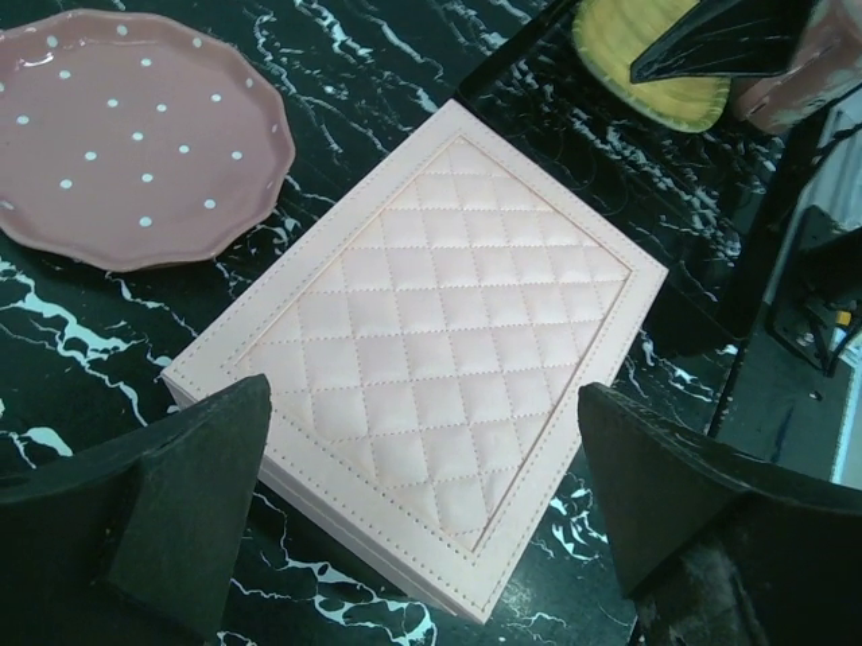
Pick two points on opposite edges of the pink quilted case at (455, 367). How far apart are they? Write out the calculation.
Actual span: about 17.0 cm
Edge pixels: (297, 242), (571, 459)
Span in pixels = sqrt((571 - 297)^2 + (459 - 242)^2) = 350 px
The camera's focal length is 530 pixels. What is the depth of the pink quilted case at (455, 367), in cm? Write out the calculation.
Depth = focal length * actual span / span in pixels = 530 * 17.0 / 350 = 25.7 cm
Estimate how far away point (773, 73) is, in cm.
28.6
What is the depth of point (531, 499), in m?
0.243
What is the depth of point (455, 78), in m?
0.476
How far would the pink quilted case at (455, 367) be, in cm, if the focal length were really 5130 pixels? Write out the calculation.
Depth = focal length * actual span / span in pixels = 5130 * 17.0 / 350 = 249.2 cm
